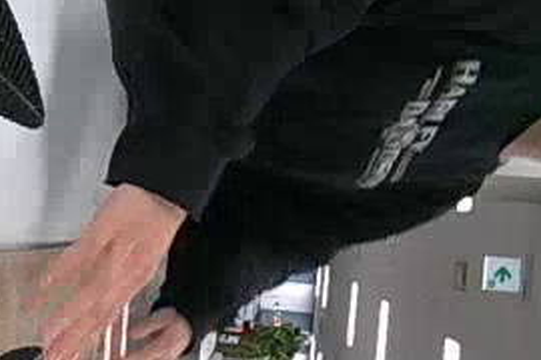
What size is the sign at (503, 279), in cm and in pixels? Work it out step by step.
True span ≈ 23.8 cm
Edge pixels: (503, 257), (503, 293)
Span in the image = 293 − 257 = 36 px
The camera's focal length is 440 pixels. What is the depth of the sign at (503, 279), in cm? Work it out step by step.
Distance from the camera = focal length × true span / span in the image = 440 × 23.8 / 36 = 290.9 cm
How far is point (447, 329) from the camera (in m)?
4.09
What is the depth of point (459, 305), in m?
3.87
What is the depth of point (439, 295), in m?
4.39
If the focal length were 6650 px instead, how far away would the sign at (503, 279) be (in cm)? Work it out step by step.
Distance from the camera = focal length × true span / span in the image = 6650 × 23.8 / 36 = 4396.4 cm
